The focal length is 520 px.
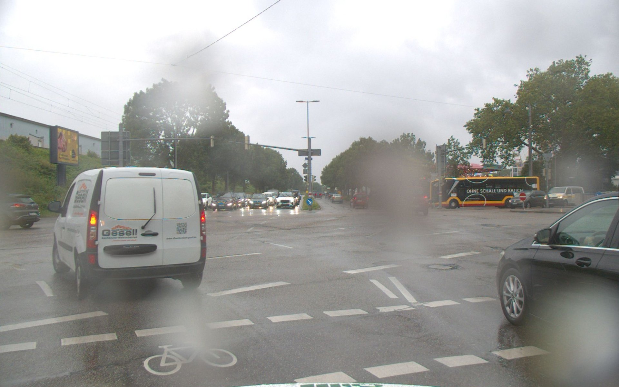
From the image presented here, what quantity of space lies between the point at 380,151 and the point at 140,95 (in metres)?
31.2

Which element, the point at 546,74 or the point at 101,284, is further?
the point at 546,74

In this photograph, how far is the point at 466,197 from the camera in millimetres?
55866

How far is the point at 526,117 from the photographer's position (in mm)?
66531

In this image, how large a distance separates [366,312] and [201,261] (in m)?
2.38

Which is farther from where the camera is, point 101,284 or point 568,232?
point 101,284

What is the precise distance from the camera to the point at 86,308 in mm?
6480

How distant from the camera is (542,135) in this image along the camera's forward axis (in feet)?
212

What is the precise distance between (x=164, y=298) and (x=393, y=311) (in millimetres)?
2978

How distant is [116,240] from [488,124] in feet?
207

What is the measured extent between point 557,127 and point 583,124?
8.34 m

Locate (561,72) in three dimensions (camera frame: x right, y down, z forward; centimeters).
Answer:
(3225, -1472, 6791)

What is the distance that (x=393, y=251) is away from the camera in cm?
1264

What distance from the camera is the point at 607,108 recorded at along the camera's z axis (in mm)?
62106

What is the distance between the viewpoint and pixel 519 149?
69.4 meters

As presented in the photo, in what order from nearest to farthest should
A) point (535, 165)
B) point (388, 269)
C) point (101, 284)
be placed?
point (101, 284)
point (388, 269)
point (535, 165)

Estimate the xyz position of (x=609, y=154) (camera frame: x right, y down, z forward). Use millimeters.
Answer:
(41127, -4744, 72496)

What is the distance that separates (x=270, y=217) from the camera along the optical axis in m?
24.2

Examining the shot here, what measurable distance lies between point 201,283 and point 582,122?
6156cm

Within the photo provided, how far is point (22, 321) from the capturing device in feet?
19.9

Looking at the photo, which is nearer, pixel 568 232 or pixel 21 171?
pixel 568 232

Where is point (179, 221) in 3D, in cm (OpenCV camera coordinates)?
(-183, 41, 706)

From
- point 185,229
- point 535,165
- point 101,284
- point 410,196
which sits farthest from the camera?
point 535,165
